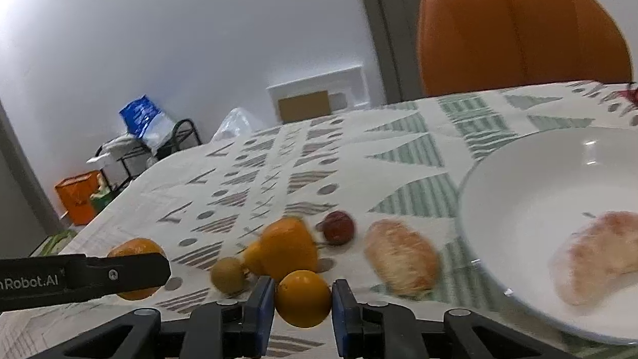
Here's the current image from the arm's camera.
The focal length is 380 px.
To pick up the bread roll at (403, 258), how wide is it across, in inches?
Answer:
1.4 inches.
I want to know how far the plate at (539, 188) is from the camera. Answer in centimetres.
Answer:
24.2 centimetres.
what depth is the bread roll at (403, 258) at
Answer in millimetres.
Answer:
228 millimetres.
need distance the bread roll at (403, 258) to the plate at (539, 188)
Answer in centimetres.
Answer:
12.0 centimetres.
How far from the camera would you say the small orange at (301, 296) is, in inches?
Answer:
4.8 inches.
